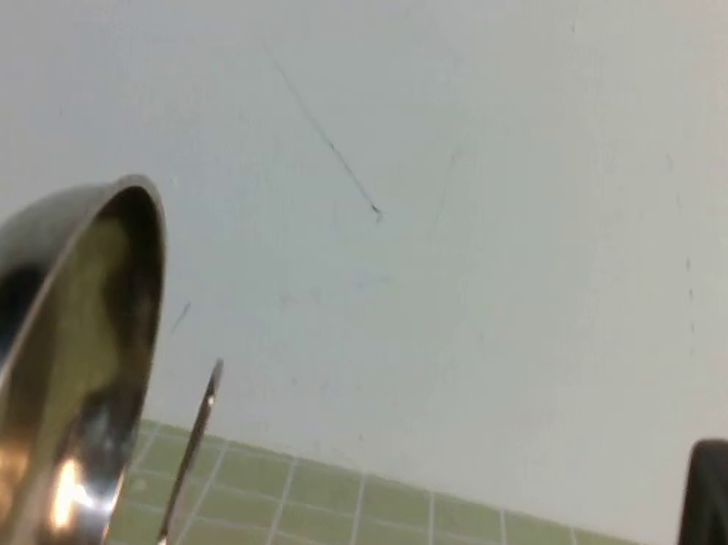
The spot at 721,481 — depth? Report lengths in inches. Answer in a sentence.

Measured from the camera, the spot at 721,481 is 4.0 in away.

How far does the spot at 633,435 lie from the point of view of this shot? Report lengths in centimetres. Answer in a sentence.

The z-distance from the camera to the spot at 633,435 is 59.1 cm.

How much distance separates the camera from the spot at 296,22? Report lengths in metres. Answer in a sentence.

The range from the camera to the spot at 296,22 is 0.525 m.

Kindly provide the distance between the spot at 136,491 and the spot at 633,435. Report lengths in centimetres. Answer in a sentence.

The distance separating the spot at 136,491 and the spot at 633,435 is roughly 31.9 cm.

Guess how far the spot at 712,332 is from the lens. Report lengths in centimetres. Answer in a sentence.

Measured from the camera, the spot at 712,332 is 56.2 cm away.

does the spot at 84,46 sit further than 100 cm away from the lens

no

